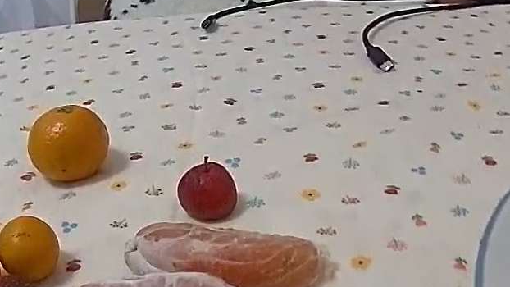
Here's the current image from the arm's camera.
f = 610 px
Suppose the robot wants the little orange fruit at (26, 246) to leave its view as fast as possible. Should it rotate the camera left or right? Right
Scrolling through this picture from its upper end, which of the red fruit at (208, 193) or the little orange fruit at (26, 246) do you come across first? The red fruit
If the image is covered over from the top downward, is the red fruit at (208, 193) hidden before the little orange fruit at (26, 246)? Yes
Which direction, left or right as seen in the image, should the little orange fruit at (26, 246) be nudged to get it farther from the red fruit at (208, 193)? Left
